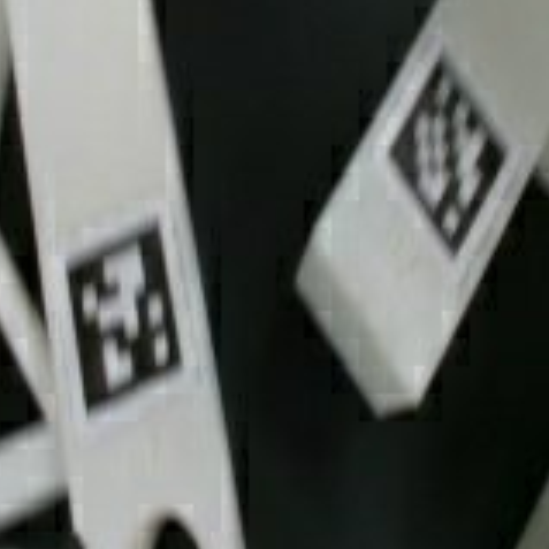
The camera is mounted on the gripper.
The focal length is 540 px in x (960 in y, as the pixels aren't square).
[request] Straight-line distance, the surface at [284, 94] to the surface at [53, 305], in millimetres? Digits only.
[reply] 71
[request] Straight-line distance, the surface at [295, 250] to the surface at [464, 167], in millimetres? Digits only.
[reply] 46
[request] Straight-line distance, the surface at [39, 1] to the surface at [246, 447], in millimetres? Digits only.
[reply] 76
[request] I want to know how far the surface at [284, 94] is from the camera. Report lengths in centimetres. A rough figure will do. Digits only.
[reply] 15
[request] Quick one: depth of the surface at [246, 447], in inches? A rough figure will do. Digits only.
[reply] 6
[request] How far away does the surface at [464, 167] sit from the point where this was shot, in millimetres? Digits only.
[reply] 120
